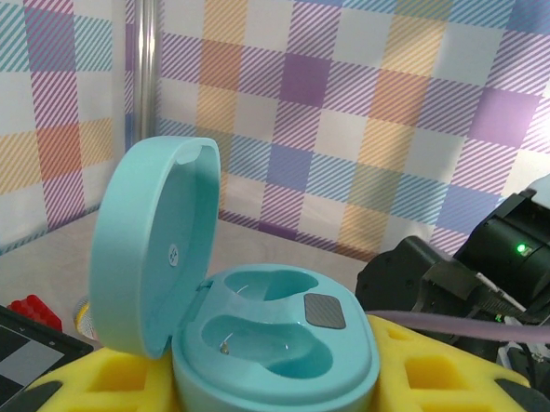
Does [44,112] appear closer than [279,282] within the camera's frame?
No

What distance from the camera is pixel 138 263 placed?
0.05m

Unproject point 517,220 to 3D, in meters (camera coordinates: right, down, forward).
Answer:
(0.187, 0.011, 0.279)

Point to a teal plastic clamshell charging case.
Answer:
[278,375]

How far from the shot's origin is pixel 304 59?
2.235ft

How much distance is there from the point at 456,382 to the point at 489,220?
0.27 m

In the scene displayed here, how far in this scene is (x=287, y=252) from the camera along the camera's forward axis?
67.6 cm

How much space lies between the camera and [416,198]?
70.4 centimetres

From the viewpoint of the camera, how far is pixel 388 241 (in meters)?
0.75

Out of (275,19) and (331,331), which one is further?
(275,19)

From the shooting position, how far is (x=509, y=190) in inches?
25.62

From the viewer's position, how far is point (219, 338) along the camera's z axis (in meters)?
0.07

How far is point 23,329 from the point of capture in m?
0.36

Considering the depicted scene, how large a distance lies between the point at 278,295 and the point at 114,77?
74.4 cm

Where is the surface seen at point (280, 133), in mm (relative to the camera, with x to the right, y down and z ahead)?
(11, -147, 743)

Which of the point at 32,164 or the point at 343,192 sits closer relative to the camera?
the point at 32,164

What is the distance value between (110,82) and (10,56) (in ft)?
0.68

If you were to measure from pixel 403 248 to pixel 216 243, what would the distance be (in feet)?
1.50
